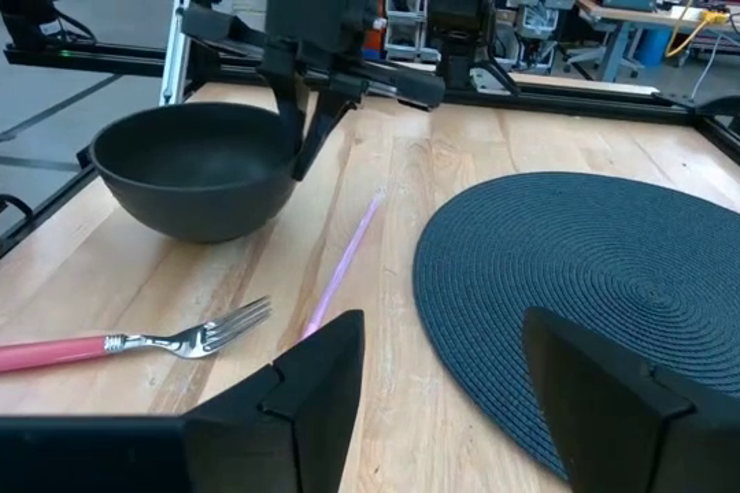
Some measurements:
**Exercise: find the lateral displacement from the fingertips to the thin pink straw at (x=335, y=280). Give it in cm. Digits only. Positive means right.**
-5.8

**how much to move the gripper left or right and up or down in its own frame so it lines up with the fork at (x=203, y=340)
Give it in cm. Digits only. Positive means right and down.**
[-13.5, 9.8]

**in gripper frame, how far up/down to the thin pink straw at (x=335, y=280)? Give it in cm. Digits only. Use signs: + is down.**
8.5

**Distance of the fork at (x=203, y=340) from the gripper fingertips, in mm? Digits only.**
222

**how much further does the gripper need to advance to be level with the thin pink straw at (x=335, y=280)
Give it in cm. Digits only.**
21.0

